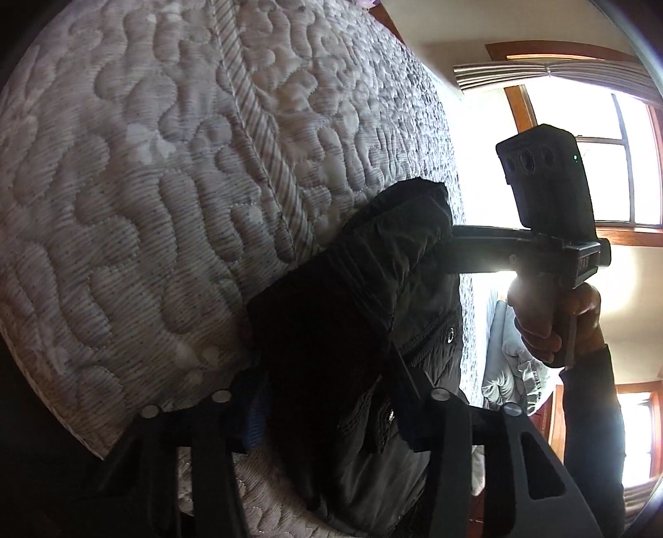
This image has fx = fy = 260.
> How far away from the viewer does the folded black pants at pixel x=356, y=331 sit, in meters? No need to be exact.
About 0.08m from the camera.
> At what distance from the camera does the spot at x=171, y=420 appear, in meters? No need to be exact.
0.06m.
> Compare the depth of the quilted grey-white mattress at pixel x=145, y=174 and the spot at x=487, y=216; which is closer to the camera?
That's the quilted grey-white mattress at pixel x=145, y=174.
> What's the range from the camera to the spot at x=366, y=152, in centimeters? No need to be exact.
Around 15cm.
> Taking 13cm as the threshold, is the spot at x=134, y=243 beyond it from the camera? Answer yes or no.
No.
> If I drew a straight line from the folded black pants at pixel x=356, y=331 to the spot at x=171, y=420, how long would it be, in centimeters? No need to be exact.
7cm or so.
